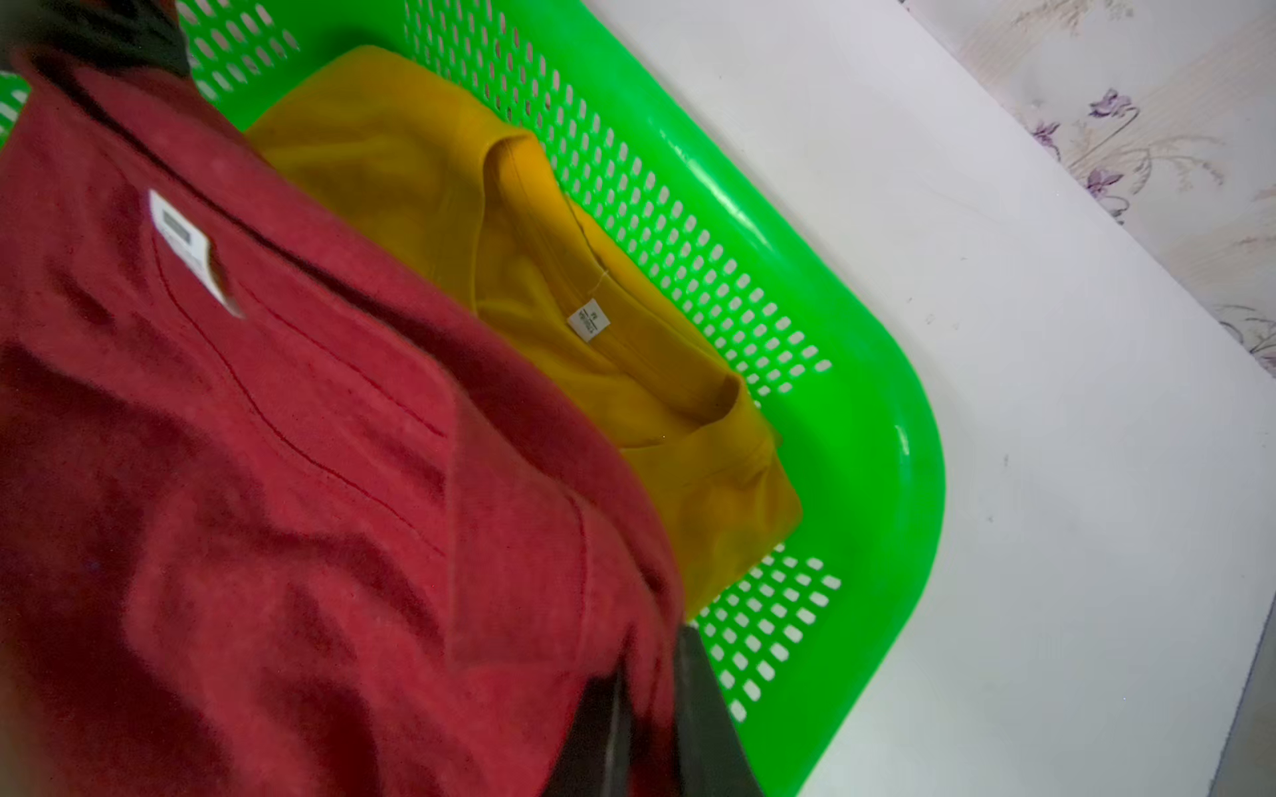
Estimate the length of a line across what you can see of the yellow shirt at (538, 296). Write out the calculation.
Actual size ≈ 28.2 cm
Edges: (325, 66), (772, 549)
Size in the image = sqrt((772 - 325)^2 + (549 - 66)^2) = 658 px
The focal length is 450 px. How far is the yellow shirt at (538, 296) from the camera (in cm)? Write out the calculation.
Distance from the camera = focal length * actual size / size in the image = 450 * 28.2 / 658 = 19.3 cm
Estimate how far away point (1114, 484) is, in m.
0.289
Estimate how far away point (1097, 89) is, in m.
0.305
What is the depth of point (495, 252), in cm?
20.6
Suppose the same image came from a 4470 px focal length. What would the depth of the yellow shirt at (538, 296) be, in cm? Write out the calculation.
Distance from the camera = focal length * actual size / size in the image = 4470 * 28.2 / 658 = 191.6 cm
